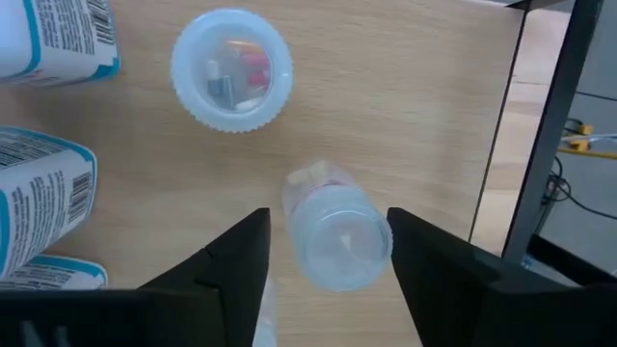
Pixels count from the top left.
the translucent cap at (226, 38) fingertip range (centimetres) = 6.8
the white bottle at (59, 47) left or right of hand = left
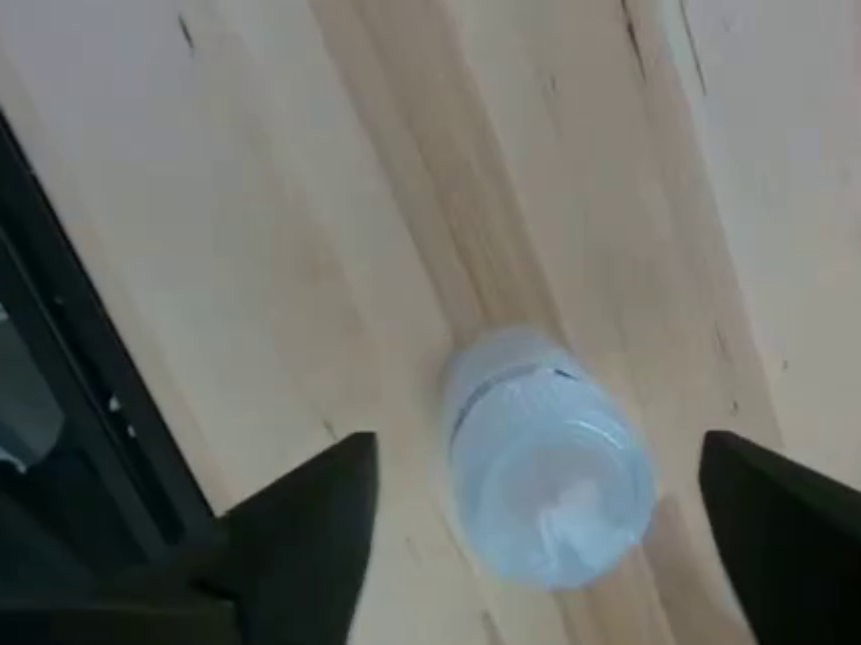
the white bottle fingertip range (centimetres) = 0.3
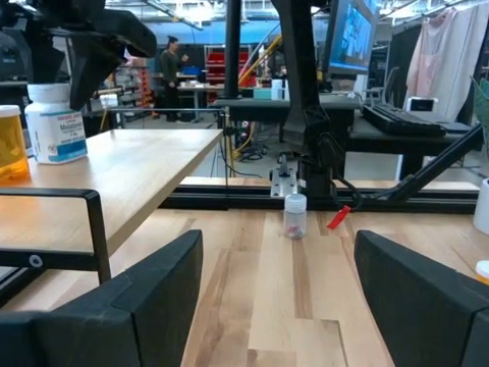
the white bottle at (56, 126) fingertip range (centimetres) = 33.6
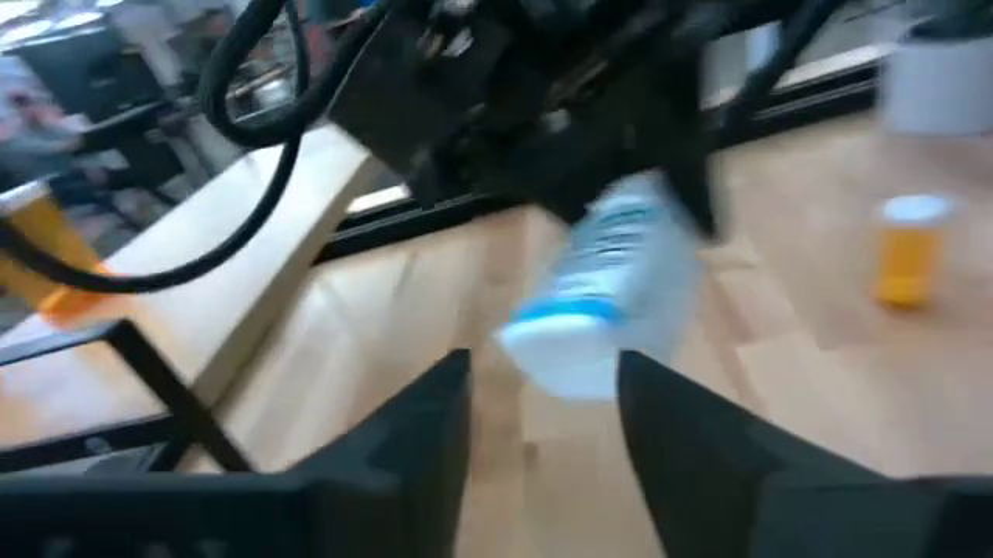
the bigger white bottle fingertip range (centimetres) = 4.0
